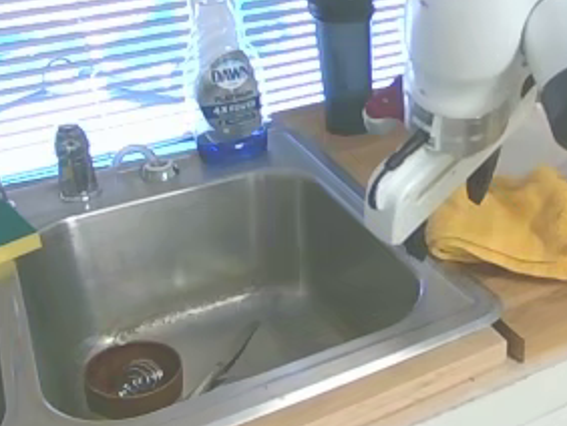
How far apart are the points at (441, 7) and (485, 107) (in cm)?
10.4
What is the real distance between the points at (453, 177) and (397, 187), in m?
0.081
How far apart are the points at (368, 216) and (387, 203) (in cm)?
3.6
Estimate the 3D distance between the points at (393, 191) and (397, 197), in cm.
0.6
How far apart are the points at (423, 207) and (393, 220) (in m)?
0.042
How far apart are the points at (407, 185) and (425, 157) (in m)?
0.031
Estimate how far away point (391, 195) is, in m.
0.641
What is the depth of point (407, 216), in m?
0.668
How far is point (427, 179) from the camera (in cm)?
65.6
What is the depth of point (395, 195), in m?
0.638
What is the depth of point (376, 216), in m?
0.666
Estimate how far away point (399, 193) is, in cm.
63.7
